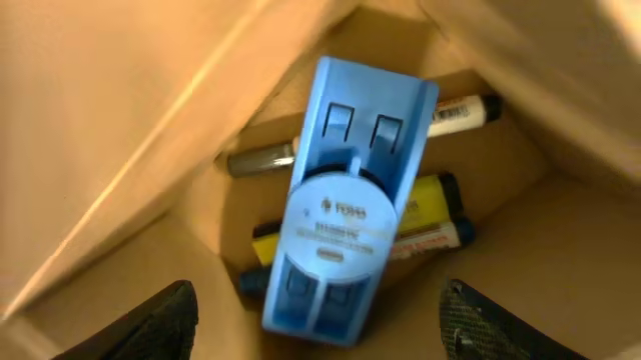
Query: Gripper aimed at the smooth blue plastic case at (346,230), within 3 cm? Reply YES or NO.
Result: YES
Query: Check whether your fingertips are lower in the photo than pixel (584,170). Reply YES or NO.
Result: YES.
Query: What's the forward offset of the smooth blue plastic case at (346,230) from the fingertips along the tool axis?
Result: Roughly 52 mm.
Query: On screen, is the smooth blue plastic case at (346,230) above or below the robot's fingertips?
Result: Above.
